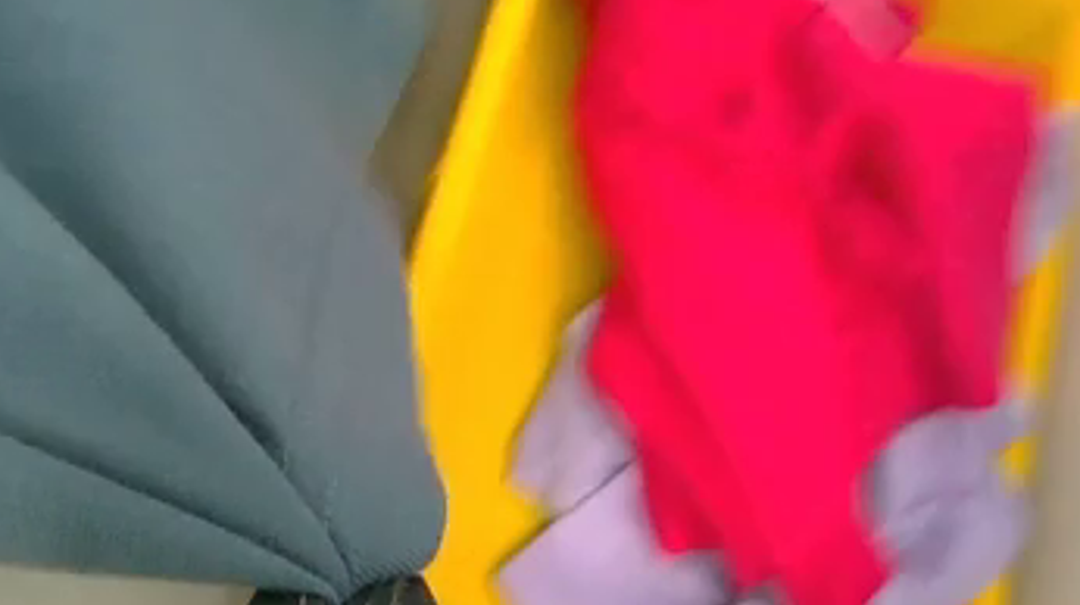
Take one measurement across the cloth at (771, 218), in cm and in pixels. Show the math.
Actual span ≈ 14.0 cm
Opposite edges: (600, 218), (1012, 218)
Span in pixels = 1012 - 600 = 412 px
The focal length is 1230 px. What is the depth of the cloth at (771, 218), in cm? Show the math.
Depth = focal length × actual span / span in pixels = 1230 × 14.0 / 412 = 41.8 cm
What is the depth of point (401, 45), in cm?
45.8
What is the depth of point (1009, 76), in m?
0.404
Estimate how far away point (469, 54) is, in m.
0.480
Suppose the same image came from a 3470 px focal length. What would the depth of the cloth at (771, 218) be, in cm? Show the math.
Depth = focal length × actual span / span in pixels = 3470 × 14.0 / 412 = 117.9 cm
